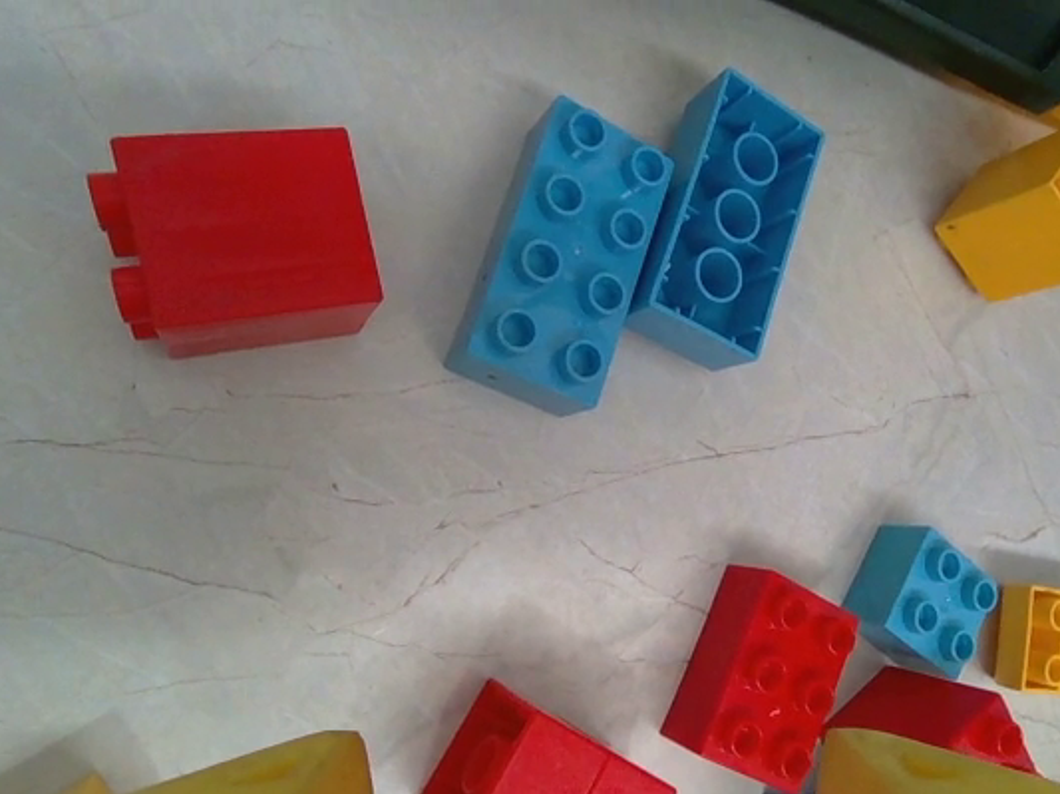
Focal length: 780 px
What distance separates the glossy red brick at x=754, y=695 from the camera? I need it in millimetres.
187
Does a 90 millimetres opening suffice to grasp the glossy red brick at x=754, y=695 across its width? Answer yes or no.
yes
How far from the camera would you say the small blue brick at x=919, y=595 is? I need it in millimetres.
211
